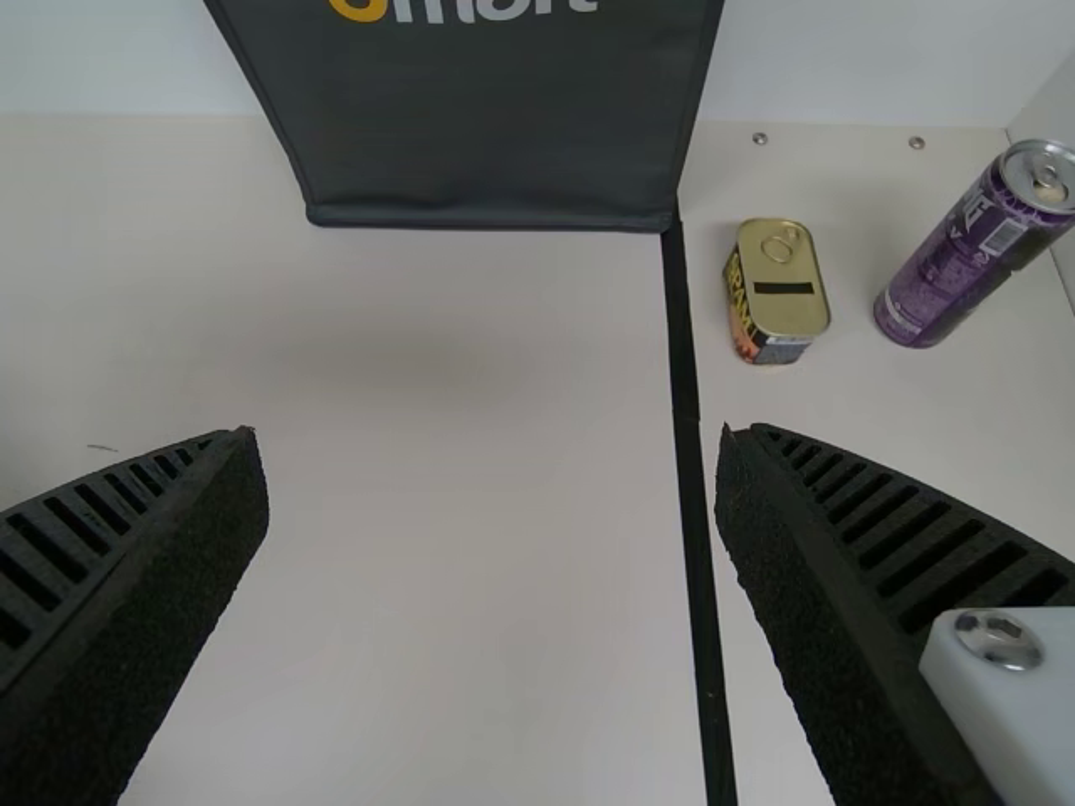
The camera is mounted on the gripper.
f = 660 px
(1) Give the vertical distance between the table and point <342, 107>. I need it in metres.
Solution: about 0.117 metres
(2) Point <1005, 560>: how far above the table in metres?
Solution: about 0.356 metres
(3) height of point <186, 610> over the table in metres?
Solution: about 0.341 metres
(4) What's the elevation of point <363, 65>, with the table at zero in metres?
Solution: about 0.151 metres
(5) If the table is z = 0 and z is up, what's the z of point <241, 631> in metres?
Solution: about 0.000 metres
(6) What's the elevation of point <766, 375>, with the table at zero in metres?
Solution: about 0.000 metres
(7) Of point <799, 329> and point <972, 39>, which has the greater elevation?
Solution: point <972, 39>
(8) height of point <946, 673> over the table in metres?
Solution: about 0.367 metres
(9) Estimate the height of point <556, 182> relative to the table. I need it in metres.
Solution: about 0.049 metres
